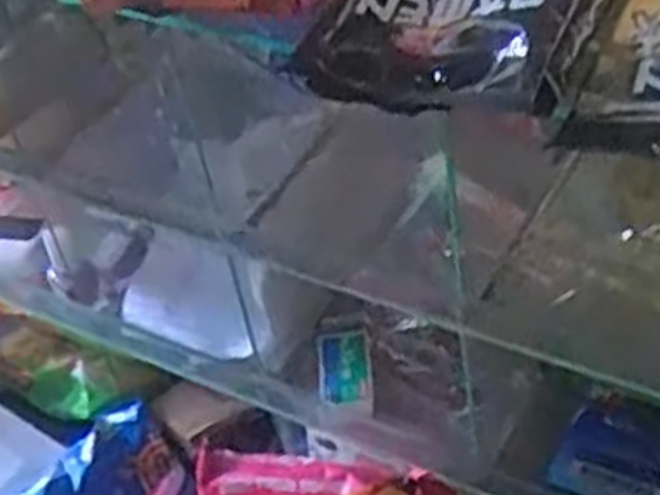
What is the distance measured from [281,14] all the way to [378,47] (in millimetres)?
44

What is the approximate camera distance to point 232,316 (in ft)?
1.964

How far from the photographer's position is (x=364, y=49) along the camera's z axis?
37.3 cm

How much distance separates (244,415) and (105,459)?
111 millimetres

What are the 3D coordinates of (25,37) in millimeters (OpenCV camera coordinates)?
(-166, -115, 594)

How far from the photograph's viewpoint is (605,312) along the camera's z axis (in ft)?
2.008

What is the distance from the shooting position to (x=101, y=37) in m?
0.619

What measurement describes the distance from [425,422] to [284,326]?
9.6 cm

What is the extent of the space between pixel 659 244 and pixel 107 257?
0.335 m

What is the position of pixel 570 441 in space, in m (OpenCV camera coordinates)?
(0.124, 0.100, 0.543)

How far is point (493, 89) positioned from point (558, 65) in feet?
0.074

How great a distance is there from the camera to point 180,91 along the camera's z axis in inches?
26.30

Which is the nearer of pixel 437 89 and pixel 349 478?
pixel 437 89

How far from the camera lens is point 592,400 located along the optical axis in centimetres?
55.6

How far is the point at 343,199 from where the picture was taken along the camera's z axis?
1.805 feet

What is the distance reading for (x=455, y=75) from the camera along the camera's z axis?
0.348m

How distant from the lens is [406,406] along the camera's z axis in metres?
0.600

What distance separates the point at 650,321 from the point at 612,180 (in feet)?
0.382

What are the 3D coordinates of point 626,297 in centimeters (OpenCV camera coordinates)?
(17.0, 2.8, 60.3)
